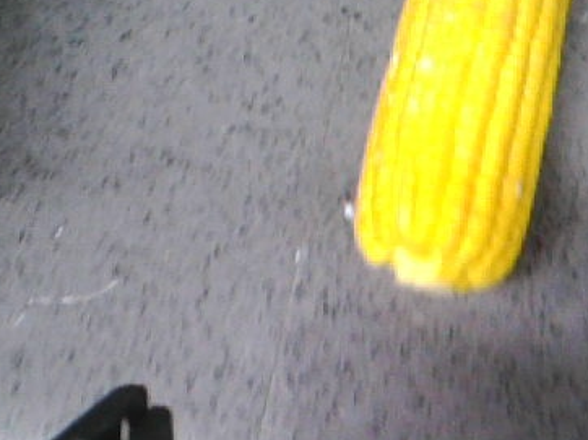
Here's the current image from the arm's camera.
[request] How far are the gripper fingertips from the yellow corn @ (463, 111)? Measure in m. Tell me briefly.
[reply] The gap between the jaw tips and the yellow corn @ (463, 111) is about 0.124 m.
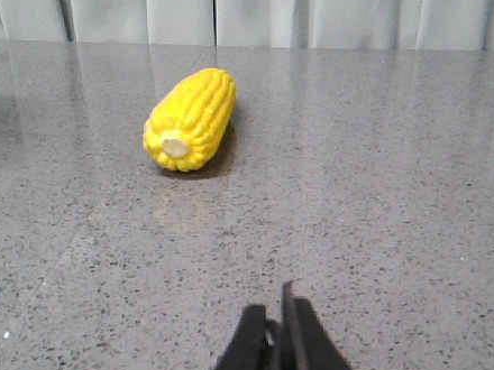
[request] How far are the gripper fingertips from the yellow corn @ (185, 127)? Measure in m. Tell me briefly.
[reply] The gap between the jaw tips and the yellow corn @ (185, 127) is about 0.258 m.
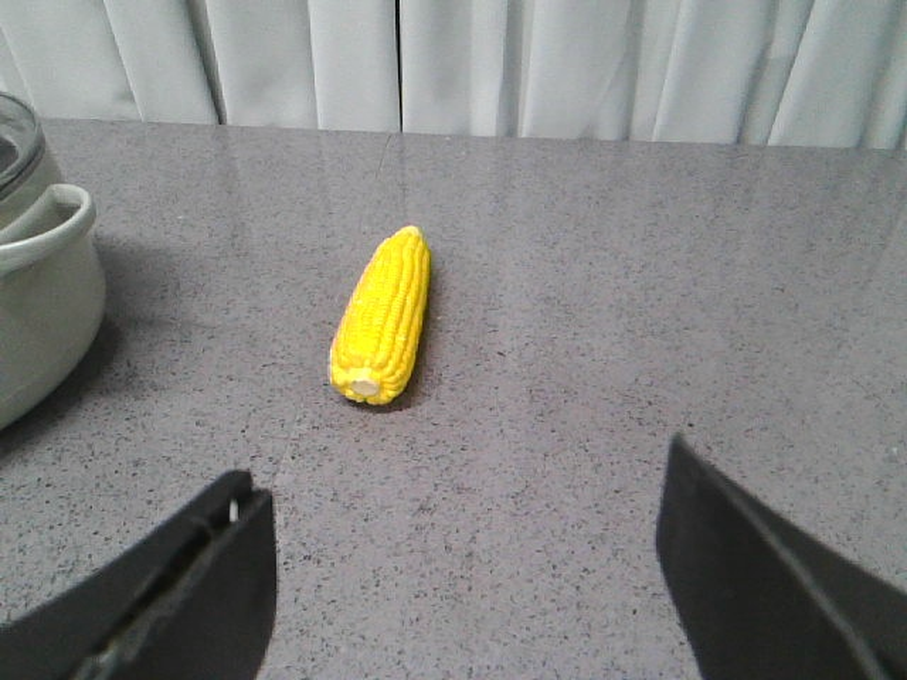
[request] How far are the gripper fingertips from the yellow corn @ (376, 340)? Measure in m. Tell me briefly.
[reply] The gap between the jaw tips and the yellow corn @ (376, 340) is about 0.295 m.
